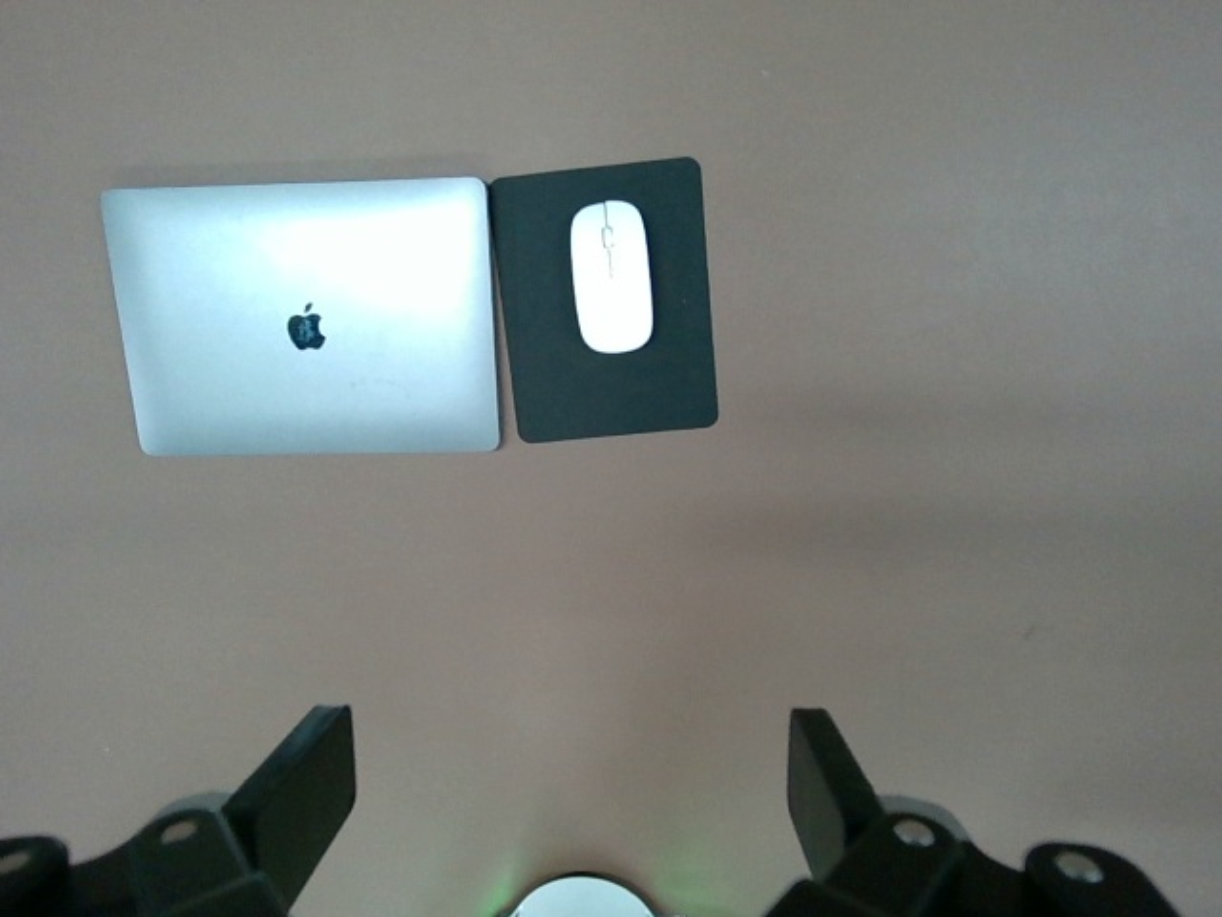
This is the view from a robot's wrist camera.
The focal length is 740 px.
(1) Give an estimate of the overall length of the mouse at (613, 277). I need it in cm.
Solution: 11.2 centimeters
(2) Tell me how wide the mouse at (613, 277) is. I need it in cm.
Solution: 5.9 centimeters
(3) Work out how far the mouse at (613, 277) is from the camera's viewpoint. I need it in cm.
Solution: 56.9 centimeters
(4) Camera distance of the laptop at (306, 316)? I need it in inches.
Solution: 22.9 inches
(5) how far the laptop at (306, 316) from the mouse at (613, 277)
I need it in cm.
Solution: 24.5 centimeters
